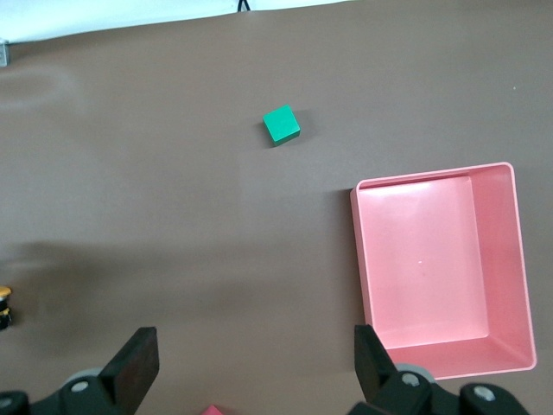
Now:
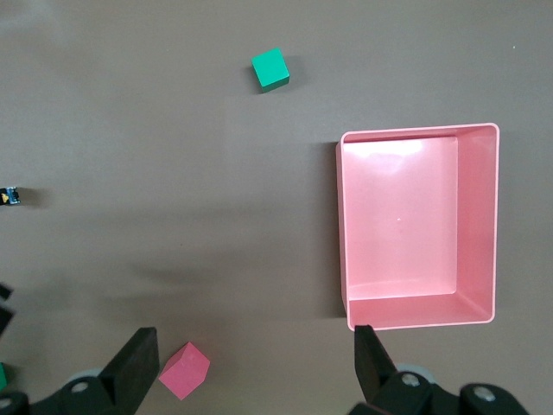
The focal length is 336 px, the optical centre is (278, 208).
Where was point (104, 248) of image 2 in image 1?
[124, 308]
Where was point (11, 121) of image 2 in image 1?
[35, 188]
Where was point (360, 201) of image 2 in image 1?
[379, 245]
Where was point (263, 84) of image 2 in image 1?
[275, 139]
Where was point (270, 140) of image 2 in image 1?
[284, 191]
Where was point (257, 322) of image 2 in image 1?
[282, 379]
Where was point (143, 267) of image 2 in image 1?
[162, 326]
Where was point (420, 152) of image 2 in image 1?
[435, 194]
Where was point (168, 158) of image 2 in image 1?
[186, 215]
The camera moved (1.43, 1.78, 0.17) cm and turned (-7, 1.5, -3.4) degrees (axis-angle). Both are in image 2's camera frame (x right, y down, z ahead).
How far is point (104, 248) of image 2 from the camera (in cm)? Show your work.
Match in image 1: (124, 308)
Lens distortion: small
Without the rotation = (124, 308) rotated by (7, -1.5, 3.4) degrees = (113, 256)
Parallax in x = 113 - 104 = 9 px, too small to triangulate
Estimated depth ≈ 63.4 cm
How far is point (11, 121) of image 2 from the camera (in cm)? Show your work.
Match in image 1: (35, 188)
Lens distortion: small
Without the rotation = (35, 188) rotated by (7, -1.5, 3.4) degrees = (20, 130)
Parallax in x = 20 - 11 = 9 px, too small to triangulate
Estimated depth ≈ 60.1 cm
